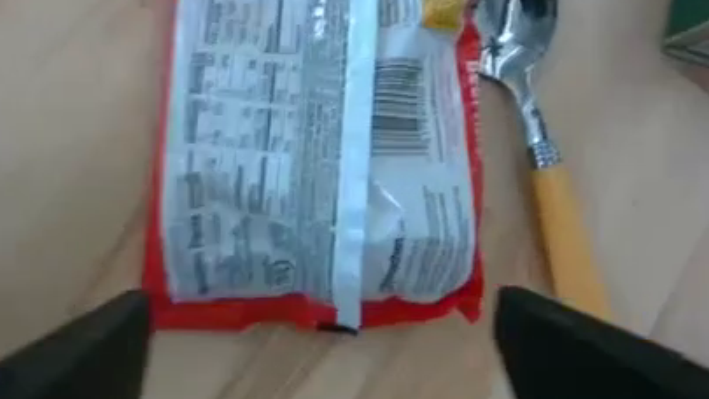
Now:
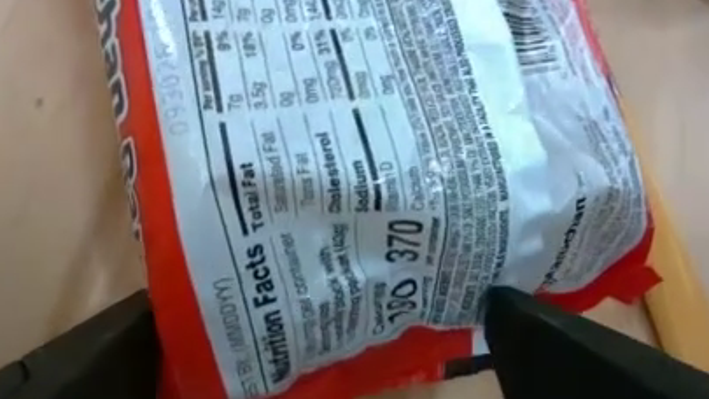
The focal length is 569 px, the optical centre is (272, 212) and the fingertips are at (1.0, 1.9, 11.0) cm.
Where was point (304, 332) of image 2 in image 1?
[217, 270]
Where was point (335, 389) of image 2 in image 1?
[241, 312]
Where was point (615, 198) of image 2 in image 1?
[436, 245]
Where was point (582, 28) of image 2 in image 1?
[464, 129]
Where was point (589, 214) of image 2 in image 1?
[410, 250]
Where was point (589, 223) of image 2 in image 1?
[414, 255]
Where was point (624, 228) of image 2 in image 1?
[450, 266]
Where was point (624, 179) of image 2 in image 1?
[450, 234]
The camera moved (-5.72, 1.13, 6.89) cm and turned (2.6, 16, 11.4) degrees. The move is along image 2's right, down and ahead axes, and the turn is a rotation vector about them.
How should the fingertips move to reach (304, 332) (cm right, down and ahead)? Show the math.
In image 1: (217, 270)
Lens distortion: small
With the camera's turn undone = (217, 270) rotated by (-2.6, -16, -11.4) degrees = (65, 328)
Parallax in x = 65 - 304 = -239 px
Pixels from centre = 65 - 272 = -207 px
Depth = (focal length · move right - pixels from centre · move ahead) / parallax = (569 · (-5.72) - (-207) · 6.89) / (-239) = (-3254.68 - (-1426.23)) / (-239) = -1828.45 / (-239) = 7.7 cm
Right of the camera = (x - centre x) · depth / focal length = (304 - 272) · 7.7 / 569 = 0.4 cm
Down from the camera = (y - centre y) · depth / focal length = (332 - 212) · 7.7 / 569 = 1.6 cm
Offset = (right, down, depth) - fingertips = (0.4, 1.6, 7.7) - (1.0, 1.9, 11.0) = (-0.6, -0.3, -3.3) cm
Is that point where the fingertips would close? maybe
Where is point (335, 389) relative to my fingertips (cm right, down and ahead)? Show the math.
In image 1: (241, 312)
Lens distortion: small
With the camera's turn undone = (241, 312) rotated by (-2.6, -16, -11.4) degrees = (100, 366)
Parallax in x = 100 - 335 = -235 px
Pixels from centre = 100 - 272 = -172 px
Depth = (focal length · move right - pixels from centre · move ahead) / parallax = (569 · (-5.72) - (-172) · 6.89) / (-235) = (-3254.68 - (-1185.08)) / (-235) = -2069.6 / (-235) = 8.8 cm
Right of the camera = (x - centre x) · depth / focal length = (335 - 272) · 8.8 / 569 = 1.0 cm
Down from the camera = (y - centre y) · depth / focal length = (389 - 212) · 8.8 / 569 = 2.7 cm
Offset = (right, down, depth) - fingertips = (1.0, 2.7, 8.8) - (1.0, 1.9, 11.0) = (0.0, 0.8, -2.2) cm
Is that point where the fingertips would close? yes
